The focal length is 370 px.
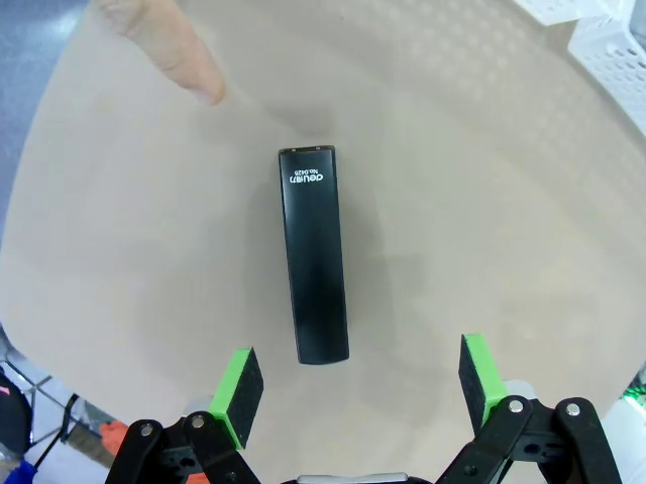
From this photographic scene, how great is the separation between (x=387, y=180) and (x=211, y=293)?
134 mm

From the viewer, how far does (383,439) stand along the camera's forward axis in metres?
0.271

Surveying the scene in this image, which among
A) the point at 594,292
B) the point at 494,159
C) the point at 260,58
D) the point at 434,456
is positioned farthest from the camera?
the point at 434,456

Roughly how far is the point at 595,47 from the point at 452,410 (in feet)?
0.954

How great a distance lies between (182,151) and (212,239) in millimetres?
58

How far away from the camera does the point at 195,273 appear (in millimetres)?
229

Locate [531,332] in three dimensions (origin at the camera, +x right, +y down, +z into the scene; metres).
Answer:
(0.163, 0.066, 0.250)

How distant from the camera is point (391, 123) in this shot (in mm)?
208

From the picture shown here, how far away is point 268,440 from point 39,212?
0.252 metres

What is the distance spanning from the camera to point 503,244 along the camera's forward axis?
0.230m

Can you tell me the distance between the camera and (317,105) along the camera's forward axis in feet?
0.669

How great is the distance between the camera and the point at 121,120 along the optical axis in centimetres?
20.0

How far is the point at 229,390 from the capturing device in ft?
0.376

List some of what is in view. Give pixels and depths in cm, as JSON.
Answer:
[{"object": "stapler", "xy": [313, 252], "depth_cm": 18.0}]

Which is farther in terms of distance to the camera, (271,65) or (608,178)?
(608,178)

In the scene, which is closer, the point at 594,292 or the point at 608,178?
the point at 608,178

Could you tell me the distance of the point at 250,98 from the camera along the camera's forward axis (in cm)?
20.1

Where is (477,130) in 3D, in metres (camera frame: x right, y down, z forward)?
(0.098, -0.074, 0.210)
